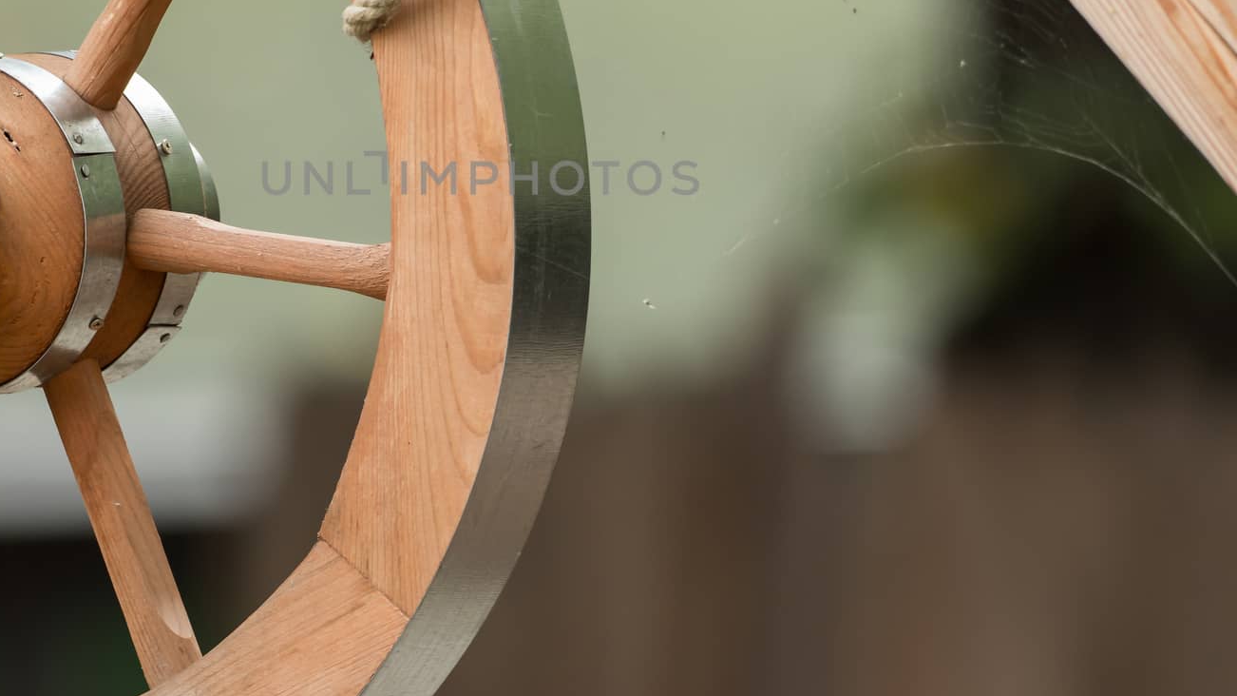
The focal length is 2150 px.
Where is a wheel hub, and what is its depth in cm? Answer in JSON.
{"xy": [0, 222], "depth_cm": 75.7}
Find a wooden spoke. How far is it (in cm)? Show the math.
Position in the image: (123, 520)
Edge pixels: (71, 368), (175, 672)
Span in the image = sqrt((175 - 71)**2 + (672 - 368)**2) = 321 px
True span ~ 11.5 cm
Depth = focal length * true span / span in the image = 2150 * 11.5 / 321 = 77.0 cm
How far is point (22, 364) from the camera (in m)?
0.760
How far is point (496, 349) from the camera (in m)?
0.667
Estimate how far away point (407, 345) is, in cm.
68.5
